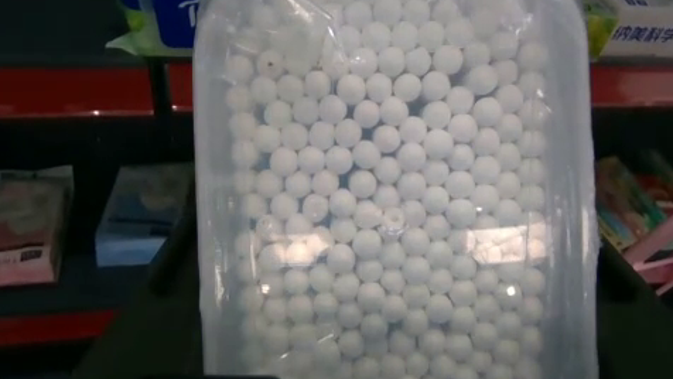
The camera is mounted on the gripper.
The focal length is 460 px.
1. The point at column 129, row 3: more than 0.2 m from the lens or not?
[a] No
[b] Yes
[b] Yes
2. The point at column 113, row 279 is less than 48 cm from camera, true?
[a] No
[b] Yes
[a] No
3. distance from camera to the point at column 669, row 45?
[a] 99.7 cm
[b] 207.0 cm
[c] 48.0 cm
[c] 48.0 cm
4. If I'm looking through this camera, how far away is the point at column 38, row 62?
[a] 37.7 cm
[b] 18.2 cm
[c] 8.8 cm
[a] 37.7 cm
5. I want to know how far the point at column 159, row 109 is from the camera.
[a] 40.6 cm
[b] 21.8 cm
[a] 40.6 cm
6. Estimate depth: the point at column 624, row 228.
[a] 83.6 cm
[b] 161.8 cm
[a] 83.6 cm
